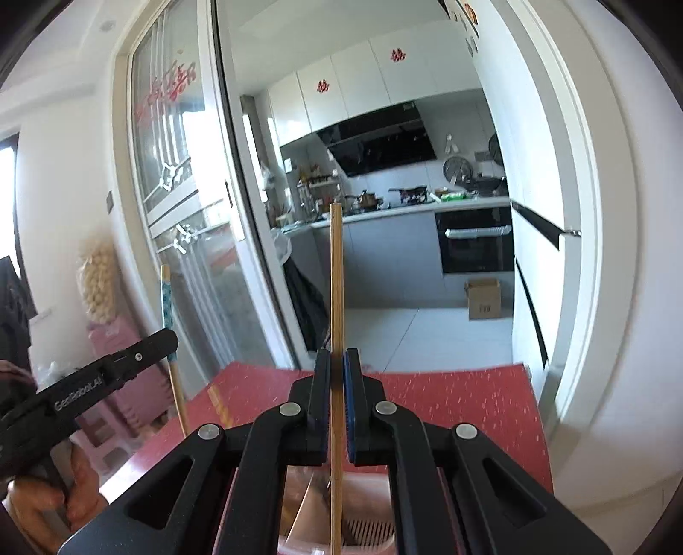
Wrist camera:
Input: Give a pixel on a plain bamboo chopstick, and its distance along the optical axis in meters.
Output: (337, 277), 0.14 meters
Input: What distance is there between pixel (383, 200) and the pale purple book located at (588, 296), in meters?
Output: I can't tell, because I don't see any pale purple book.
